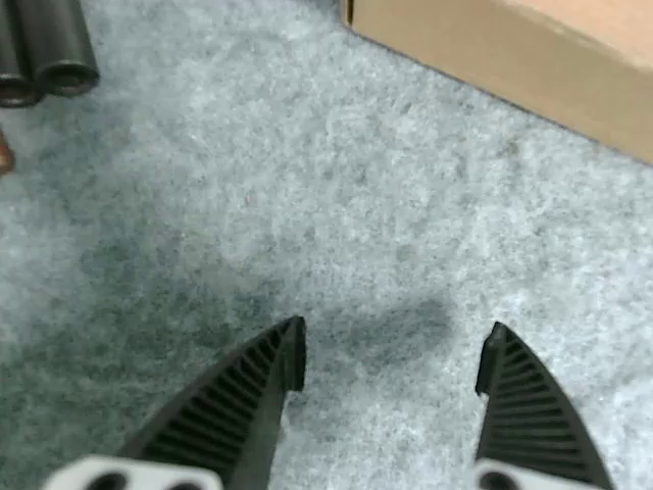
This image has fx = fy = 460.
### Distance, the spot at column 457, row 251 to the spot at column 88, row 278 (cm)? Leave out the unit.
10.8

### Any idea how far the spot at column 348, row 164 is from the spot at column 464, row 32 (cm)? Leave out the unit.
4.7

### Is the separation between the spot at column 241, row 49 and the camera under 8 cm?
no

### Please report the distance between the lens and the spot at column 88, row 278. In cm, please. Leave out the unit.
13.4

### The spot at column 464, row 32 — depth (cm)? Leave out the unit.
11.8

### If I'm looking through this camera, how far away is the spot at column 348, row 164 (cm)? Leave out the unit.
13.8

